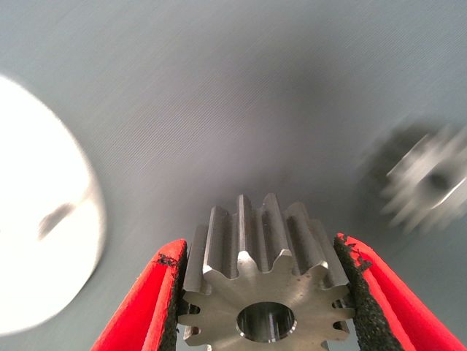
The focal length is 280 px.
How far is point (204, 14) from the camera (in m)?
0.116
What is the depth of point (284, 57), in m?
0.122
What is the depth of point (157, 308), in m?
0.064
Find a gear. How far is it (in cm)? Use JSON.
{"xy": [265, 285], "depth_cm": 7.1}
